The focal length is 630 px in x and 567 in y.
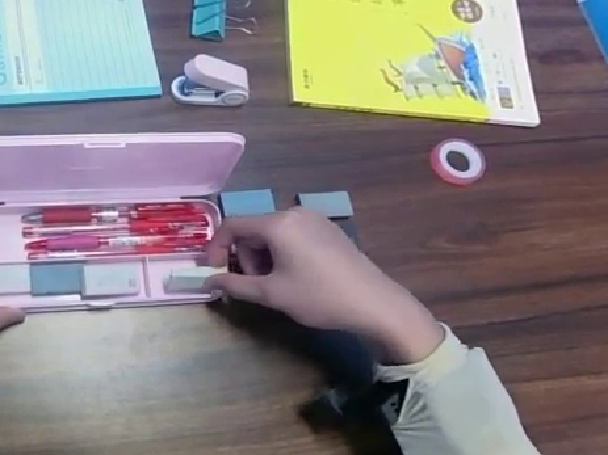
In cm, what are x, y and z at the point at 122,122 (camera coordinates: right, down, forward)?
(-15.1, -9.9, 51.4)

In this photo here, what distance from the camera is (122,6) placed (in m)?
0.552

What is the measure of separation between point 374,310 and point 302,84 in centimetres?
26.9

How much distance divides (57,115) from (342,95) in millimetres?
261

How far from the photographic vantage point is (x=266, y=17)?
1.974 feet

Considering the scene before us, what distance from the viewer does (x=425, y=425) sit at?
421mm

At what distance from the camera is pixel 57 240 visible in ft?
1.490

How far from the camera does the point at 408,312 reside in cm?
42.6

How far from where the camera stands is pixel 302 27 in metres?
0.608

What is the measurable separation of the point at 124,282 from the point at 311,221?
14.8 centimetres

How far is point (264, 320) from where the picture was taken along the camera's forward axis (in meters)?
0.512

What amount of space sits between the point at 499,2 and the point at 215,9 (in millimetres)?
298

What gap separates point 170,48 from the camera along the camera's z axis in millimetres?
560

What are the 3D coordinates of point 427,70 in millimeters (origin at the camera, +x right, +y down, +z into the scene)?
(112, -166, 643)

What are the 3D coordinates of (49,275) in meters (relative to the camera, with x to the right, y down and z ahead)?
(-0.185, 0.041, 0.439)

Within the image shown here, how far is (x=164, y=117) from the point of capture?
0.532 m

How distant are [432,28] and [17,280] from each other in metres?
0.480

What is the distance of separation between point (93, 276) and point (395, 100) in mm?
336
